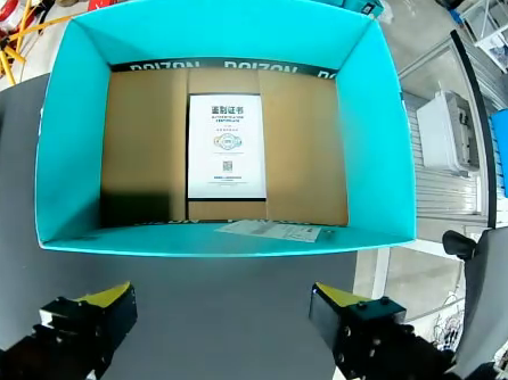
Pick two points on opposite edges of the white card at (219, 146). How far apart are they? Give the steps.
Physical span ≈ 11.1 cm
Edge pixels: (188, 146), (263, 146)
Apparent span = 263 - 188 = 75 px
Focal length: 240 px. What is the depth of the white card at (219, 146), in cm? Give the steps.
Distance = focal length * physical span / apparent span = 240 * 11.1 / 75 = 35.5 cm
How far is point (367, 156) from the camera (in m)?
0.28
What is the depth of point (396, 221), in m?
0.23
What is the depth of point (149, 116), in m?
0.34
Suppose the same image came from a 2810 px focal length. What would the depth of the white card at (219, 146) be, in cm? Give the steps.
Distance = focal length * physical span / apparent span = 2810 * 11.1 / 75 = 415.9 cm
